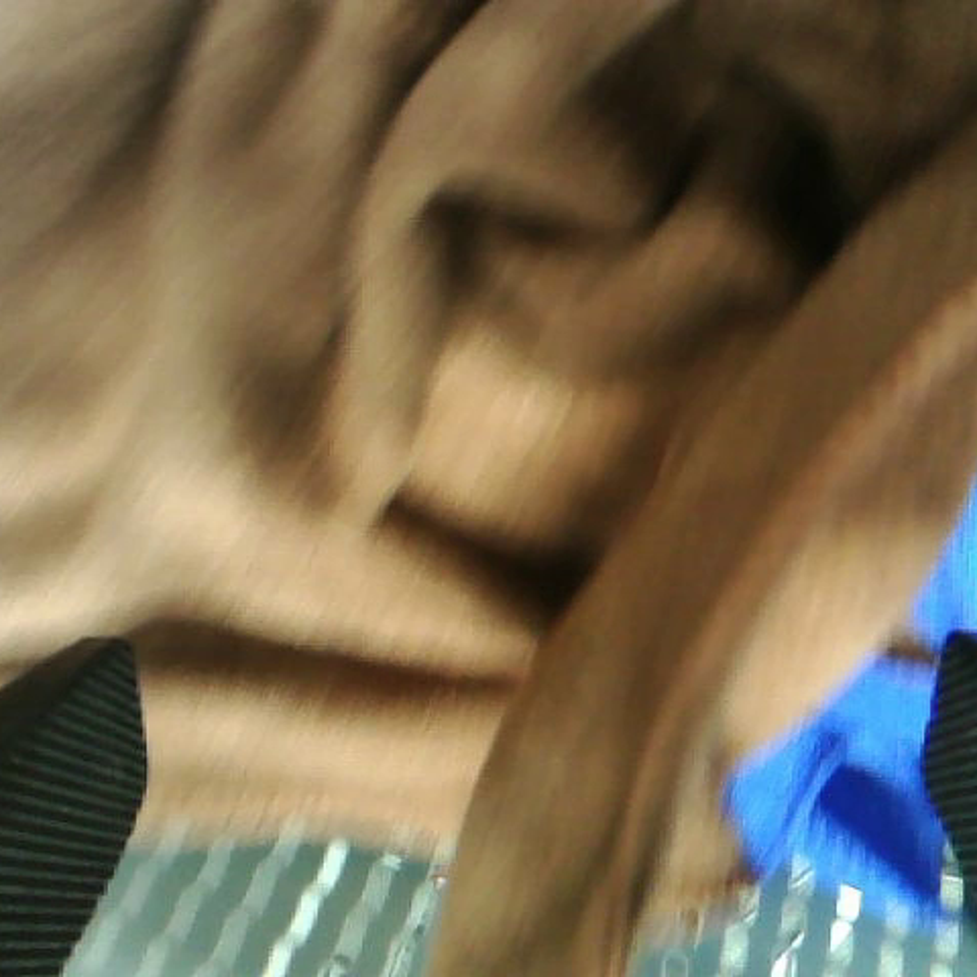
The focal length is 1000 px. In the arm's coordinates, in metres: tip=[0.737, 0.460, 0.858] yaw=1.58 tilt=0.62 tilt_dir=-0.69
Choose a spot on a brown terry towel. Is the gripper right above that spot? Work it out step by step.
Brown terry towel: pixel (609, 367)
Where the gripper would land: (673, 435)
Offset right in the picture: about -0.013 m
Offset up in the picture: about 0.006 m
Picture right, in the arm's axes = (cos(yaw), sin(yaw)) = (cos(1.58), sin(1.58)) = (-0.009, 1.000)
Picture up, in the arm's axes = (-sin(yaw), cos(yaw)) = (-1.000, -0.009)
Move = offset right * picture right + offset up * picture up = -0.013 * (-0.009, 1.000) + 0.006 * (-1.000, -0.009) = (-0.006, -0.013) m
Target = tip + move = (0.737, 0.460) + (-0.006, -0.013) = (0.731, 0.447) m
Distance to move = sqrt((-0.006)^2 + (-0.013)^2) = 0.014 m
Lined up (within 0.02 m)? 0.014 < 0.02, so yes
